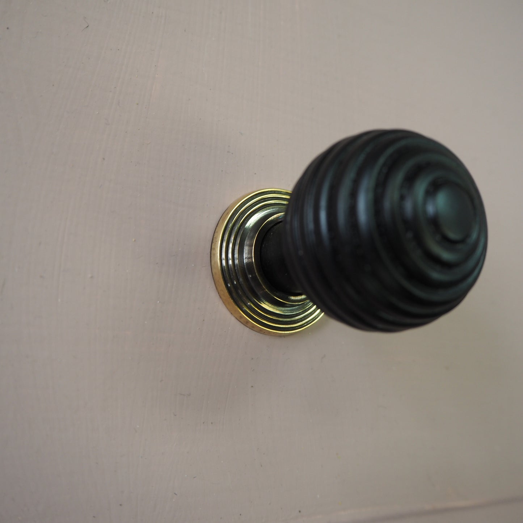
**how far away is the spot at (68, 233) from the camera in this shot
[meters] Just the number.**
0.274

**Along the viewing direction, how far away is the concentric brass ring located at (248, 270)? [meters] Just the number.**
0.288

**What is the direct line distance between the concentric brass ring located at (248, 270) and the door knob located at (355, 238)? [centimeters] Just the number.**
9.2

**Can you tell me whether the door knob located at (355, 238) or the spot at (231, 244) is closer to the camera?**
door knob located at (355, 238)

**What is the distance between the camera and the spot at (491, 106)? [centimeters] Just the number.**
37.9

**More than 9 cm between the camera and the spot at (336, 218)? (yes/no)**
yes

